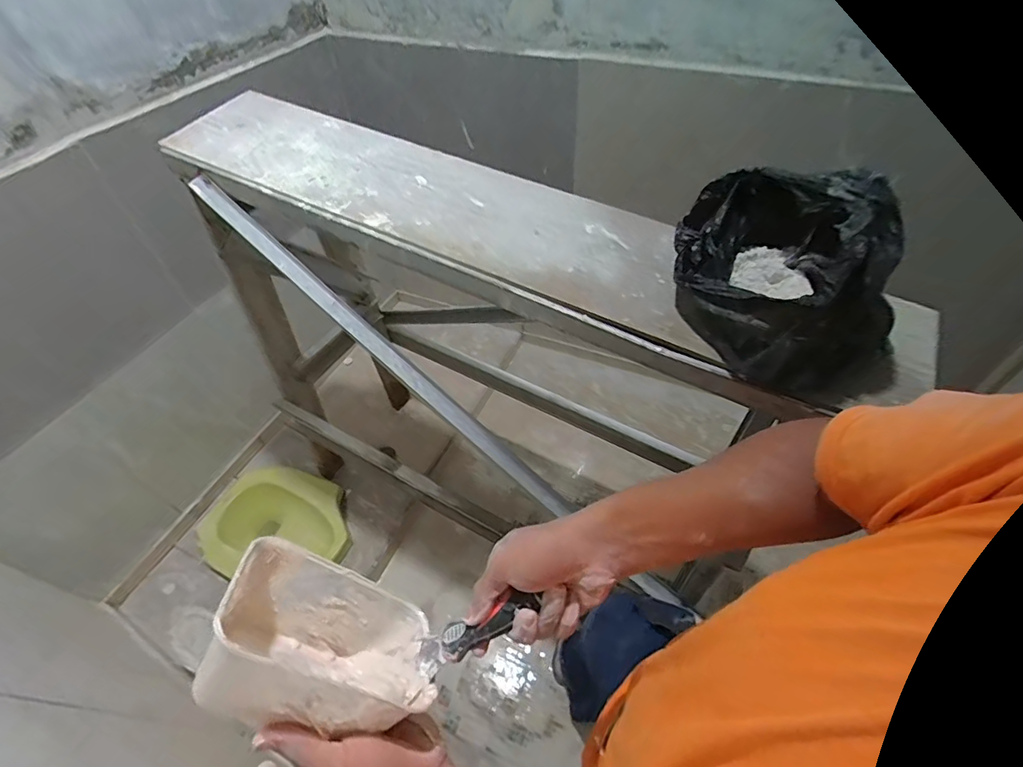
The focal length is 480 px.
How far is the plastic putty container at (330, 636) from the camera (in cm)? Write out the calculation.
Edges: (218, 605), (432, 704)
True span ~ 18.9 cm
Span in the image = sqrt((432 - 218)**2 + (704 - 605)**2) = 236 px
Depth = focal length * true span / span in the image = 480 * 18.9 / 236 = 38.4 cm
